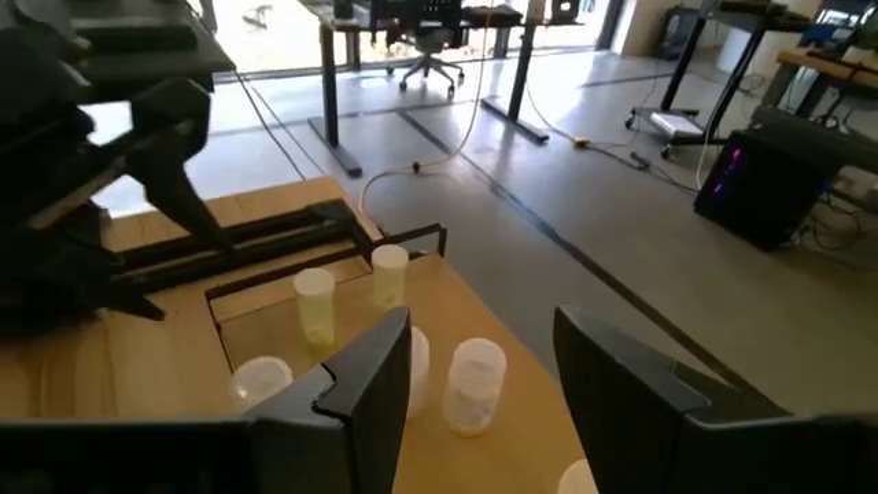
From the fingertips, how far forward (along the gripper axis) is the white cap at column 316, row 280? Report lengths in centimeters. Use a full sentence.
Projected onto the approach axis, the distance from the fingertips to the white cap at column 316, row 280 comes to 18 centimeters.
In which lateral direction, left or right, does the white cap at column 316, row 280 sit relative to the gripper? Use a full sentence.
Relative to the gripper, the white cap at column 316, row 280 is on the left.
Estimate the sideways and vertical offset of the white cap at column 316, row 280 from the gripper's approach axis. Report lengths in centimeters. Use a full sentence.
Aligning the claw with the white cap at column 316, row 280 in gripper coordinates takes 10 centimeters left and 7 centimeters down.
